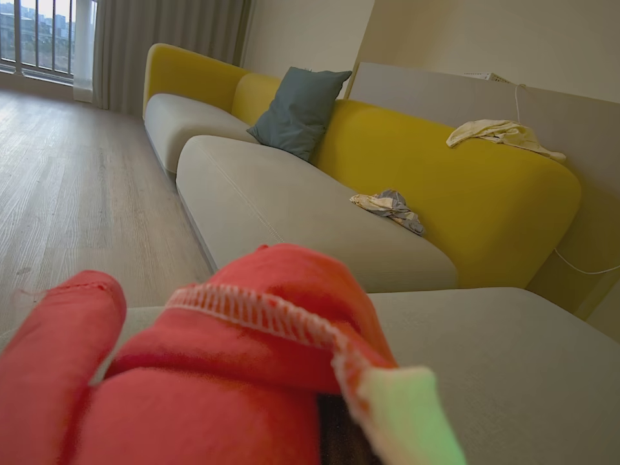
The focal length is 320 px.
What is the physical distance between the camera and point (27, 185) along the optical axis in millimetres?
1214

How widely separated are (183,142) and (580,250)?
1566mm

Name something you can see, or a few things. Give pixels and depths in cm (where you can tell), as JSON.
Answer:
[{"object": "seat", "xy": [532, 349], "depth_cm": 52.7}, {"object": "bunched red garment", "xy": [248, 374]}]

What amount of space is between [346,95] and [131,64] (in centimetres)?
224.8

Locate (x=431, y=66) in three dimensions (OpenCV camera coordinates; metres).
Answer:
(0.670, -0.916, 1.778)

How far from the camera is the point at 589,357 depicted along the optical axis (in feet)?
1.86

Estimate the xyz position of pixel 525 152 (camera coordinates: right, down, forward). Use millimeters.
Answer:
(571, -213, 864)

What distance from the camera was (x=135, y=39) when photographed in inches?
109.62

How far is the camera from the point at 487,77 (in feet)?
4.25

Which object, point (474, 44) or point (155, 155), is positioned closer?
point (474, 44)

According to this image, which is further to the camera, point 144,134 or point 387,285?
point 144,134

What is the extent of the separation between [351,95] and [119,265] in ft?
4.74

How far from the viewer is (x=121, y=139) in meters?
2.10

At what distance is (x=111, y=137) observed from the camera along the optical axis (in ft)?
6.79

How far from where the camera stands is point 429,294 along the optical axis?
2.025 feet

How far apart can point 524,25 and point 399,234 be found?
1.26m

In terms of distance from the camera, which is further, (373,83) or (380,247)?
(373,83)

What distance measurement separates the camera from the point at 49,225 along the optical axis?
1.03m
